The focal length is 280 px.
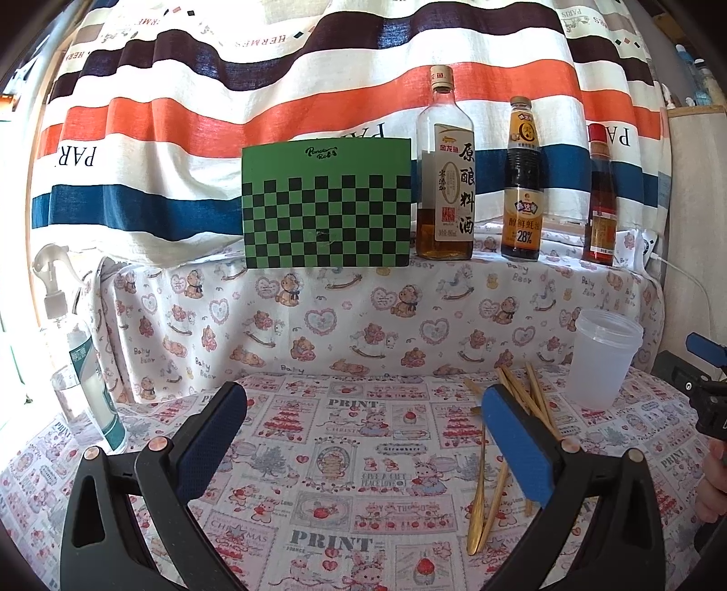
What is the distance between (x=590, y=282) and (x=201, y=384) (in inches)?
22.62

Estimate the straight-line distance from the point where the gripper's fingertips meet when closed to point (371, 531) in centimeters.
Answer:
11.9

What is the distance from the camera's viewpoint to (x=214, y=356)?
32.3cm

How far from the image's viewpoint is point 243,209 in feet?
0.85

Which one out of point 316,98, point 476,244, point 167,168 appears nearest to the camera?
point 167,168

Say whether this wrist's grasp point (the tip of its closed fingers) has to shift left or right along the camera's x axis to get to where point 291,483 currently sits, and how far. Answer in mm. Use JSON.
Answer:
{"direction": "left", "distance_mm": 55}

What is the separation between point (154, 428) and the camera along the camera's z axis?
22.8cm

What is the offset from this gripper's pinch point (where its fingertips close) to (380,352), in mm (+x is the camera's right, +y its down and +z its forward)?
(23, 22, 193)

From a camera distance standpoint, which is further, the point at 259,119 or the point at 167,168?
the point at 259,119

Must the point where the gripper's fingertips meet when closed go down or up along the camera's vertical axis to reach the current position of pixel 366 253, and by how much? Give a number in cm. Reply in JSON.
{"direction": "up", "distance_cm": 8.5}

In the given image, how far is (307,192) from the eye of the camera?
254mm

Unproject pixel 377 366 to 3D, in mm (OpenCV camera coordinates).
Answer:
(19, 75, 330)

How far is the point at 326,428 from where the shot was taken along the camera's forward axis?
25.2cm

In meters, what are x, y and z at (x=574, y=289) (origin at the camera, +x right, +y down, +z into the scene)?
(0.296, -0.020, 0.306)

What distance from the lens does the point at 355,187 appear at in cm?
25.3

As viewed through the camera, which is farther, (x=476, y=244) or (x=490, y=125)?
(x=476, y=244)

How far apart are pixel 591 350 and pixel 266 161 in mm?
398

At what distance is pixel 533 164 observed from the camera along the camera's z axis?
0.29 m

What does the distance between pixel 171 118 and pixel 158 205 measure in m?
0.12

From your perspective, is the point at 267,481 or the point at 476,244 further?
the point at 476,244

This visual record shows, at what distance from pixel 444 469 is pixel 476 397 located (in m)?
0.12

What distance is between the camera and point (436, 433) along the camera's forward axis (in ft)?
0.79

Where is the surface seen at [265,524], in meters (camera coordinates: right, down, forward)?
(-0.067, 0.153, 0.140)

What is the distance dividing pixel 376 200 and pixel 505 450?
237mm

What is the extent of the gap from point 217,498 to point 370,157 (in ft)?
1.07

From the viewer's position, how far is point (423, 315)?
1.037ft

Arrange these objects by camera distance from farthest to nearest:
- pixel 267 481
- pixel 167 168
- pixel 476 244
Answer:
pixel 476 244, pixel 167 168, pixel 267 481
